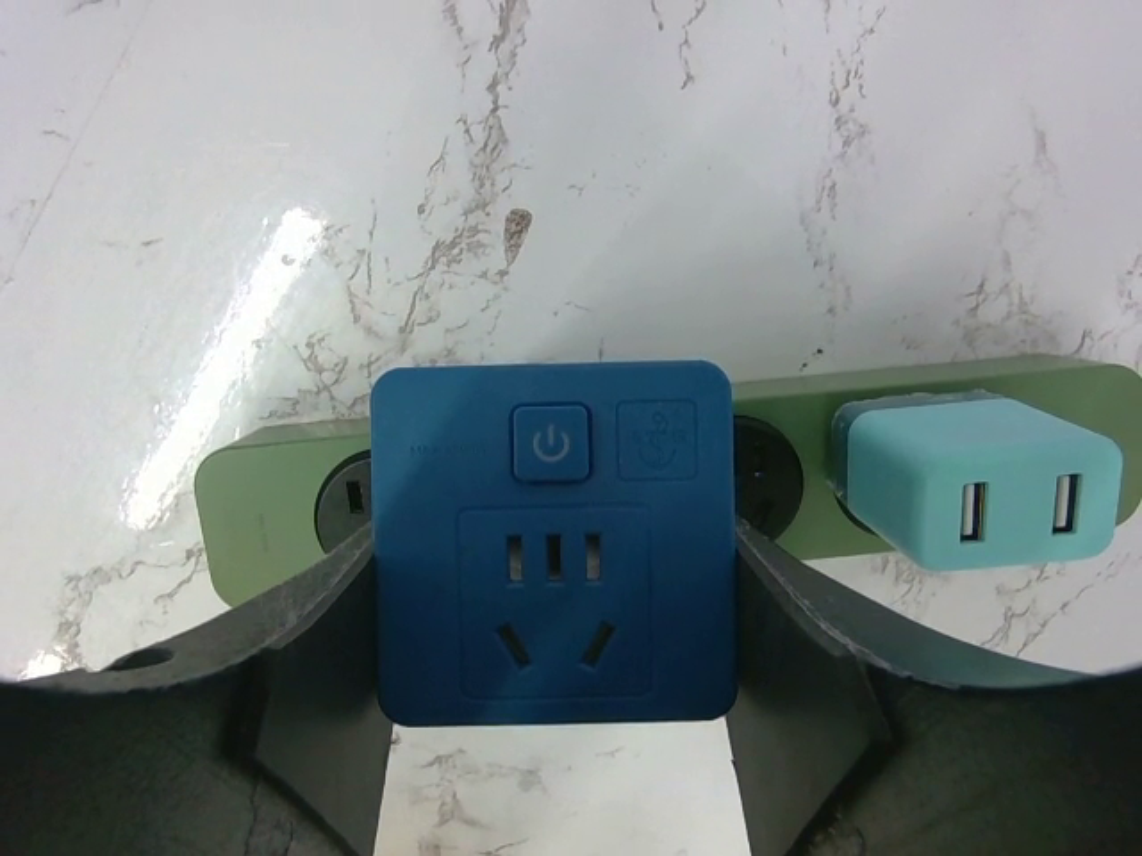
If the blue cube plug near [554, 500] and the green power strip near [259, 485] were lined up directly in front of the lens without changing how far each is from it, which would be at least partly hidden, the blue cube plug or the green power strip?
The green power strip.

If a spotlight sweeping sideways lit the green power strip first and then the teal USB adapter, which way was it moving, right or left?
Right.

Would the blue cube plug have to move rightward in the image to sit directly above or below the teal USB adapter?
Yes.

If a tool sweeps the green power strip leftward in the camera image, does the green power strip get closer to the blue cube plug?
No.

